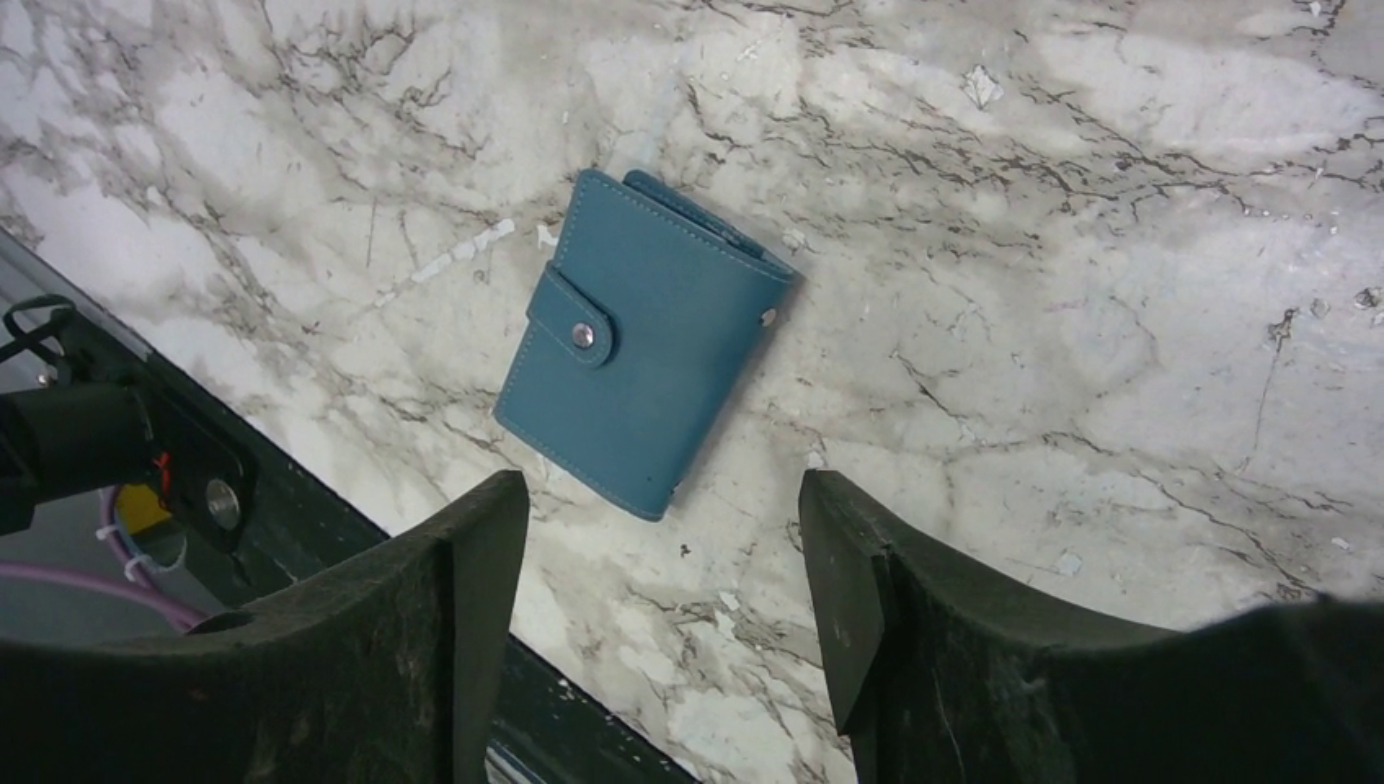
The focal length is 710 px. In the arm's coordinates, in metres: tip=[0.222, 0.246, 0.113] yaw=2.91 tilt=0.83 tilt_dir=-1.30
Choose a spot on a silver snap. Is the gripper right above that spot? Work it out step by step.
Silver snap: at (583, 335)
Going straight down, the gripper lands at: (814, 404)
Offset right in the picture ≈ -0.075 m
Offset up in the picture ≈ 0.022 m
Picture right, in the arm's axes = (cos(yaw), sin(yaw)) = (cos(2.91), sin(2.91)) = (-0.973, 0.230)
Picture up, in the arm's axes = (-sin(yaw), cos(yaw)) = (-0.230, -0.973)
Move = offset right × picture right + offset up × picture up = -0.075 × (-0.973, 0.230) + 0.022 × (-0.230, -0.973) = (0.068, -0.039) m
Goal = tip + move = (0.222, 0.246) + (0.068, -0.039) = (0.290, 0.207) m
Length of the move = √(0.068² + (-0.039)²) = 0.078 m
Lined up (within 0.02 m)? 0.078 ≥ 0.02, so no
